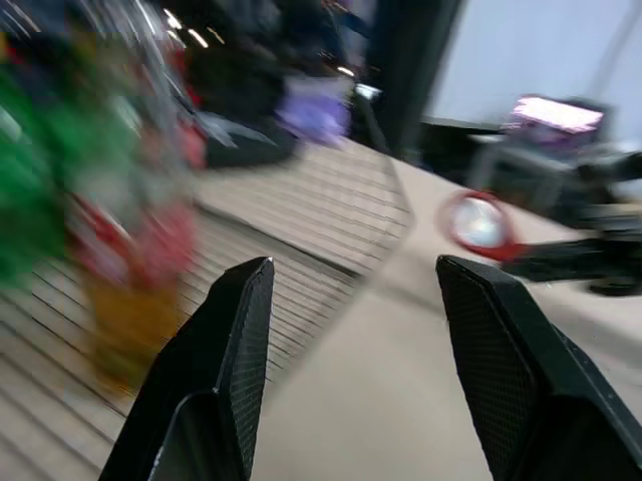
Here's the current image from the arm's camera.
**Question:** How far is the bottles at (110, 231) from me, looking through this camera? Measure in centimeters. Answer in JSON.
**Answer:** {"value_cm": 15.9}

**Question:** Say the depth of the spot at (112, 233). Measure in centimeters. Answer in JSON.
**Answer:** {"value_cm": 15.9}

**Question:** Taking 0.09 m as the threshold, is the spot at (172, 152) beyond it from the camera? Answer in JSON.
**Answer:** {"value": true}

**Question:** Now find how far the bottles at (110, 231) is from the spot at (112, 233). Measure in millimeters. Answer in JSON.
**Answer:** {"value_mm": 1}

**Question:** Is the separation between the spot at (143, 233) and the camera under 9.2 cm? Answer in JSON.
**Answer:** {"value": false}

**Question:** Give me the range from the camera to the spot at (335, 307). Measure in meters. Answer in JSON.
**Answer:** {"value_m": 0.311}

